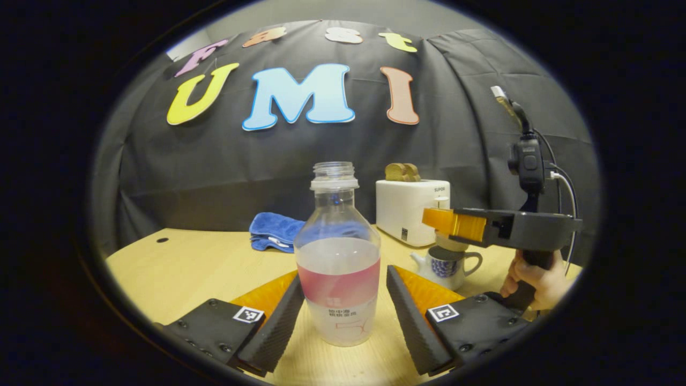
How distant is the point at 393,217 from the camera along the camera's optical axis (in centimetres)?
44.1

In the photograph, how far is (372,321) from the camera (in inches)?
4.75

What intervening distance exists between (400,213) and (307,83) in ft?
1.872

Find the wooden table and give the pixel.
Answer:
(193, 262)

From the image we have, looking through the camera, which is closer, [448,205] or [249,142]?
[448,205]

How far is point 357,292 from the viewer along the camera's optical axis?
4.06 inches

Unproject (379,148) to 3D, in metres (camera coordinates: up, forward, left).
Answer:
(0.180, 0.533, -0.115)

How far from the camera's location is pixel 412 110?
0.541 m

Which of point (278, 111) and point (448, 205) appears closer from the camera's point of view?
point (448, 205)

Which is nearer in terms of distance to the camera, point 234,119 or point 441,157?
point 234,119

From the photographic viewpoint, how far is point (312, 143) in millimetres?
499

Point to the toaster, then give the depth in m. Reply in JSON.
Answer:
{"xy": [410, 209], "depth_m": 0.373}

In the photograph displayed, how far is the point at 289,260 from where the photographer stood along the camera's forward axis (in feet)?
1.145

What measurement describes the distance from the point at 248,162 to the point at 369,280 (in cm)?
53.8

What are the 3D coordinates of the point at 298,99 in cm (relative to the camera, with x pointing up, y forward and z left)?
(37.4, 47.5, 15.4)

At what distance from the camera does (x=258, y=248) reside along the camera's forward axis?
390mm

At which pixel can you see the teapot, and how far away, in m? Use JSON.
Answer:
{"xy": [445, 265], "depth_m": 0.191}

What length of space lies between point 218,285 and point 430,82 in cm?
104.8

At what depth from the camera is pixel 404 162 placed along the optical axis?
0.552 m

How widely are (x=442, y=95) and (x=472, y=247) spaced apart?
703mm
